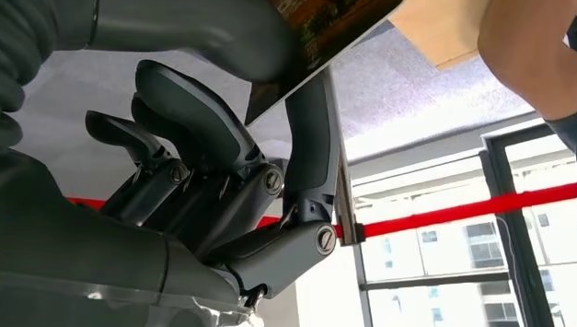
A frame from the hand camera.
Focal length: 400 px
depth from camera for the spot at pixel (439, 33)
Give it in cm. 37.8 centimetres
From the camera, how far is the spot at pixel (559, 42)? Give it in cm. 33.4 centimetres
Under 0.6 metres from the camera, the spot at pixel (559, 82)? yes
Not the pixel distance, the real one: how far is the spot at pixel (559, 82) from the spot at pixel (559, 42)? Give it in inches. 1.5 inches
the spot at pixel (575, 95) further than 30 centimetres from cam yes
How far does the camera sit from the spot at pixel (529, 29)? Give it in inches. 12.8 inches
